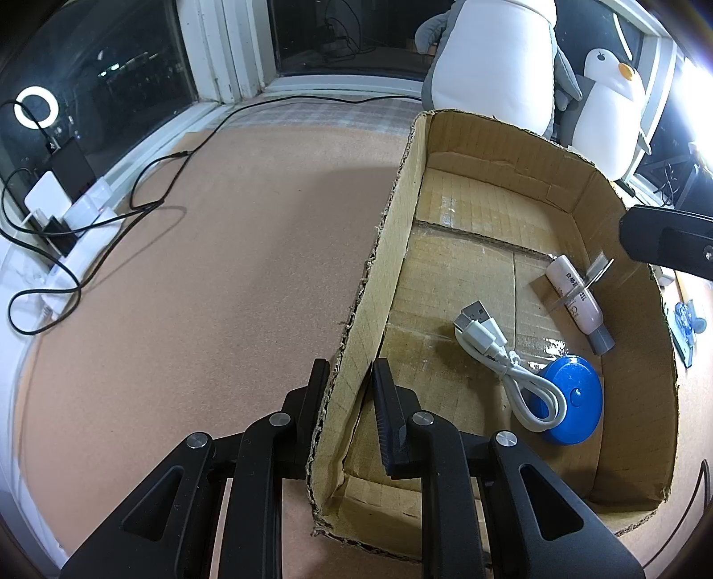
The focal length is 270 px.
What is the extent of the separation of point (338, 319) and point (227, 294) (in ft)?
0.246

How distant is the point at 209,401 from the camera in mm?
129

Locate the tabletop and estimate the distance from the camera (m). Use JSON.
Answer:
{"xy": [201, 290], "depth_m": 0.167}

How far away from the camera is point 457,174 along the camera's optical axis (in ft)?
0.711

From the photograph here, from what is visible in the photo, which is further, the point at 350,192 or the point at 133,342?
the point at 350,192

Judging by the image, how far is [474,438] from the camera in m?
0.072

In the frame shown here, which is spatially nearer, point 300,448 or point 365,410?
point 300,448

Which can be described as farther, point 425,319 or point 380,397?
point 425,319

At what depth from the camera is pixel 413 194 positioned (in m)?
0.171

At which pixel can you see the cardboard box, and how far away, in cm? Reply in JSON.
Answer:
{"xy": [446, 134], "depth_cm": 19.4}

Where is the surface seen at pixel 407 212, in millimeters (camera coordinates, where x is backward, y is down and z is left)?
(-158, -51, -35)

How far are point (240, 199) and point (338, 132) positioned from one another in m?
0.144

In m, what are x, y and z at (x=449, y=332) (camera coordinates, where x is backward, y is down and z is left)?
(-0.141, 0.019, -0.053)

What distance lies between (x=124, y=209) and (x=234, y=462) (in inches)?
12.51

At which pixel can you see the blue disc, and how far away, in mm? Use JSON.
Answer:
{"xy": [575, 401], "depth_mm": 98}

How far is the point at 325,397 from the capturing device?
0.071m

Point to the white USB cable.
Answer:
(490, 348)

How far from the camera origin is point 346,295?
0.161 metres

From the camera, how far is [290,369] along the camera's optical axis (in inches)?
5.47

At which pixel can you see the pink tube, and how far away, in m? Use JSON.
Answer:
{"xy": [575, 294], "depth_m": 0.134}

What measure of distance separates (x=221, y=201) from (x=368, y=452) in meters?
0.226

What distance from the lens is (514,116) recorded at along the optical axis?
220 millimetres
